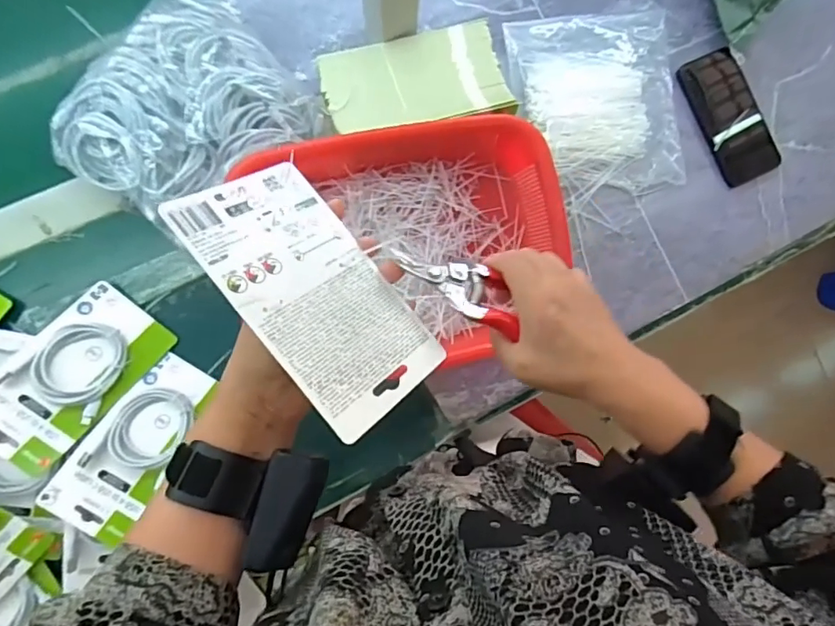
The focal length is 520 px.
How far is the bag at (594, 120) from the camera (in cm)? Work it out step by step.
Endpoints: (553, 18), (577, 205)
Actual size ≈ 23.4 cm
Apparent size = √((577 − 553)² + (205 − 18)²) = 189 px
Depth = focal length × actual size ÷ apparent size = 520 × 23.4 ÷ 189 = 64.4 cm
